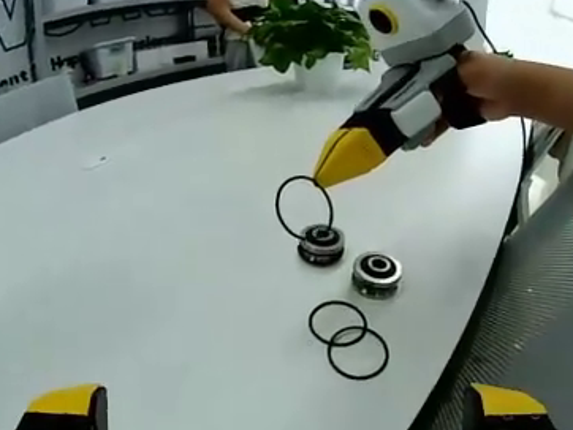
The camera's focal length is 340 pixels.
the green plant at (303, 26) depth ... 80 centimeters
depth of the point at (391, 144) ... 21 centimeters
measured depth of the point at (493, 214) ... 38 centimeters
